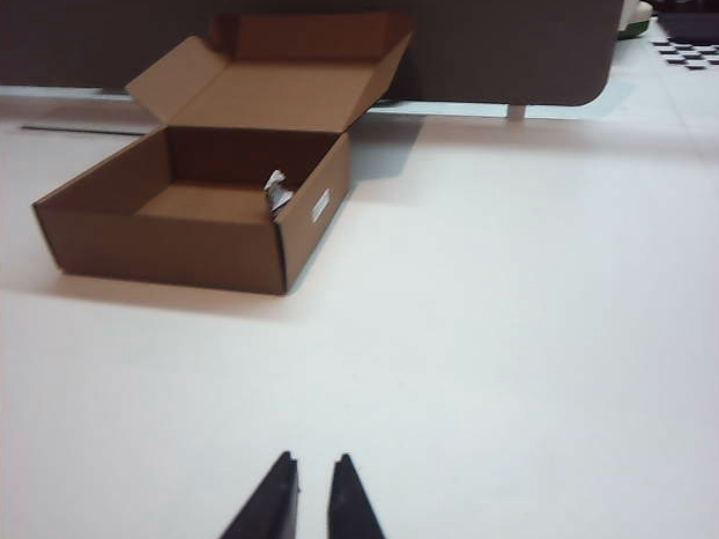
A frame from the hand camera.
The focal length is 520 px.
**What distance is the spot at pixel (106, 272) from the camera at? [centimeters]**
43.3 centimeters, roughly.

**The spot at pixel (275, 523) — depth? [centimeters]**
The depth is 7.9 centimeters.

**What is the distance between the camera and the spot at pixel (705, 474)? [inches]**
I'd say 10.3 inches.

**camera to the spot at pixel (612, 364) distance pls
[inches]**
The depth is 12.8 inches.

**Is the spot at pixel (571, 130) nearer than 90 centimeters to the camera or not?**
Yes

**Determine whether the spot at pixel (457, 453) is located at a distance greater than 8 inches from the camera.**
Yes

